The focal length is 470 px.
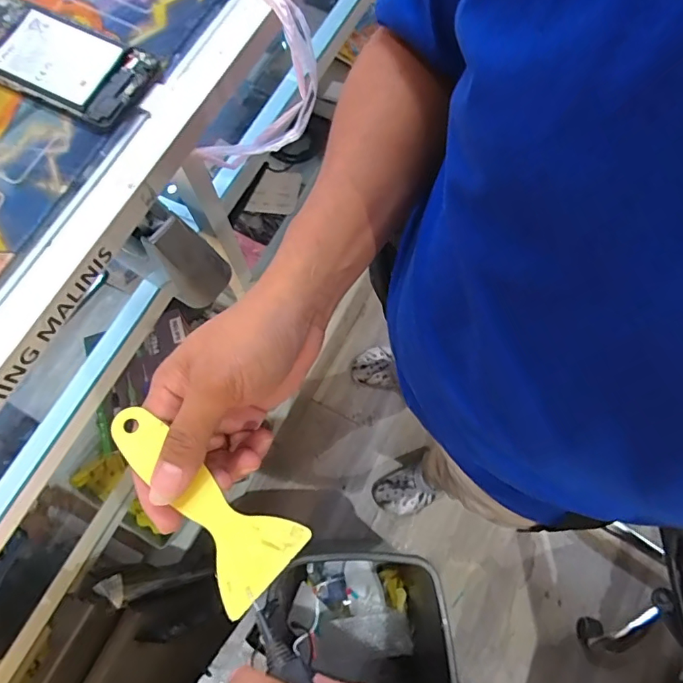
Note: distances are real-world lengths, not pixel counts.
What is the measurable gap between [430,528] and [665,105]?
124.5cm

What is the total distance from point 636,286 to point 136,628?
0.72m

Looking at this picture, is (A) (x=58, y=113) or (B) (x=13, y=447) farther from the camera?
(B) (x=13, y=447)

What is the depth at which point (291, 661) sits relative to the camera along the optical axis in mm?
223

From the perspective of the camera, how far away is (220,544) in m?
0.25

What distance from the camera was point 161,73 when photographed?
1.149 feet

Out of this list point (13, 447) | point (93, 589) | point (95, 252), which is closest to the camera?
point (95, 252)

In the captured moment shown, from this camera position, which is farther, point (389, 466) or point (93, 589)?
point (389, 466)

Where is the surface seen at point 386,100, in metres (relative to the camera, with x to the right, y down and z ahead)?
(0.032, -0.169, 0.332)

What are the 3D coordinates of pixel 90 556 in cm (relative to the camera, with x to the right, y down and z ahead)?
(-35.7, 30.6, 67.4)

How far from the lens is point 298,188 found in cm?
85.4

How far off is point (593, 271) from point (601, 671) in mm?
1433

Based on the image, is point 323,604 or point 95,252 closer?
point 95,252

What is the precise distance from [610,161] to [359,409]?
3.905ft

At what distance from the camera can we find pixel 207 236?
21.10 inches

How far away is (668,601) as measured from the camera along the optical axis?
865mm

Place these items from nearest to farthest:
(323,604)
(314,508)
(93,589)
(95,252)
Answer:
(95,252)
(93,589)
(323,604)
(314,508)

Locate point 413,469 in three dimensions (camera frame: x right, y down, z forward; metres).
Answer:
(0.187, 0.334, 1.239)

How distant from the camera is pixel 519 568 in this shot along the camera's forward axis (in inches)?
48.56

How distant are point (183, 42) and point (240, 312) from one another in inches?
9.37

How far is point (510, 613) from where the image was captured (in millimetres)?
1209

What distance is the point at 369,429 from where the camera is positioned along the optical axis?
1319 mm

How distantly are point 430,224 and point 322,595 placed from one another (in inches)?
38.77
